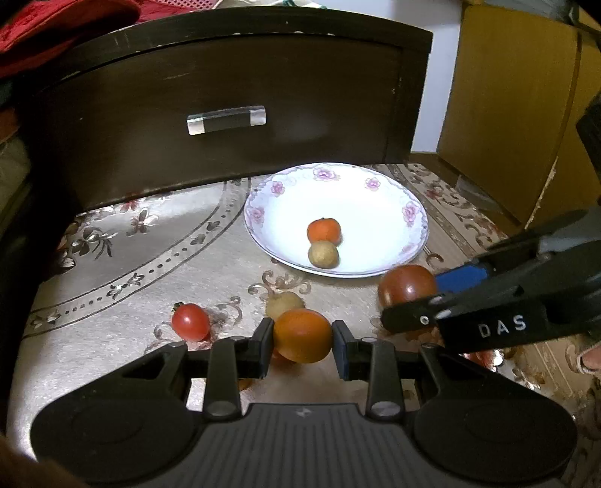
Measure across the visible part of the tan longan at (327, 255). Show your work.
Actual size ~ 2.6 cm
Endpoints: (308, 255), (339, 255)
Apparent size = 339 - 308 = 31 px
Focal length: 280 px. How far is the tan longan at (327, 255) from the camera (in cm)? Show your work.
Depth = focal length * actual size / apparent size = 280 * 2.6 / 31 = 23.5 cm
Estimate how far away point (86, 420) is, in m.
0.04
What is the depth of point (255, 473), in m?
0.04
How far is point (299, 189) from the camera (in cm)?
31.6
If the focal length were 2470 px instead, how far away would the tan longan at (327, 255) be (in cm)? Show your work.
Depth = focal length * actual size / apparent size = 2470 * 2.6 / 31 = 207.2 cm
